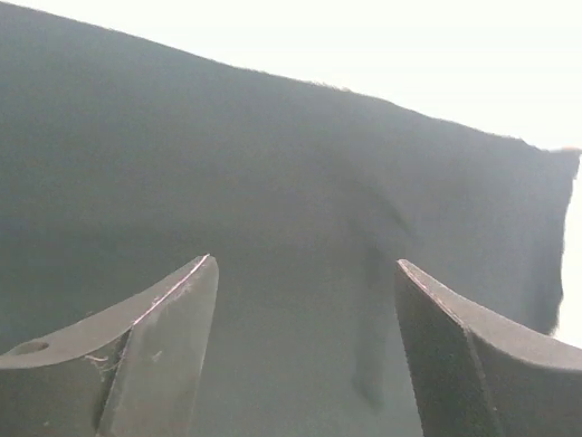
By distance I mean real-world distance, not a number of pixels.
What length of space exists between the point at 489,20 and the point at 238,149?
25.2 cm

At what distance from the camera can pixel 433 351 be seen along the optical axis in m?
0.105

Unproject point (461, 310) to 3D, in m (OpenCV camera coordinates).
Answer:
(0.038, 0.020, 0.096)

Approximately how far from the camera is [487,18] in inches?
14.09

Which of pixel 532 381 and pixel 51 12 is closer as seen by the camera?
pixel 532 381

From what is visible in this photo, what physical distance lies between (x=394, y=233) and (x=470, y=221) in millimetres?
90

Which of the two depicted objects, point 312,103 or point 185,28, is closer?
point 185,28

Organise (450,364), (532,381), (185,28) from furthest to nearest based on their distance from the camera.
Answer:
1. (185,28)
2. (450,364)
3. (532,381)

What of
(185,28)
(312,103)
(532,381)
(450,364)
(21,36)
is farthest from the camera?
(312,103)

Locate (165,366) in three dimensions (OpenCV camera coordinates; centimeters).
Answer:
(-3.0, 3.5, 10.5)

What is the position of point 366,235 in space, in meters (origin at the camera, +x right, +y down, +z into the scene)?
(0.057, 0.012, 0.325)

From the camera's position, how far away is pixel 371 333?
13.46 inches

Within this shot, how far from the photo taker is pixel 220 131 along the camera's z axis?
26.0 cm

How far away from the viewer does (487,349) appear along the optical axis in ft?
0.246

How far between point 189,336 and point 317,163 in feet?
0.632

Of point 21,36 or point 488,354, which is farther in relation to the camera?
point 21,36

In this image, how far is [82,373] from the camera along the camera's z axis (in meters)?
0.069

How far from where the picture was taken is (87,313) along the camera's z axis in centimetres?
23.8

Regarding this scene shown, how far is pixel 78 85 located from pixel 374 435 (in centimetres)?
33.4

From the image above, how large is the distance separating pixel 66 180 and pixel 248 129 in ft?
0.342

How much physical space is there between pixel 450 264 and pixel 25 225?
31.5cm

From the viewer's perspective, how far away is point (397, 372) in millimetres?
362

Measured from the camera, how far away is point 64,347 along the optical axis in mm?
74
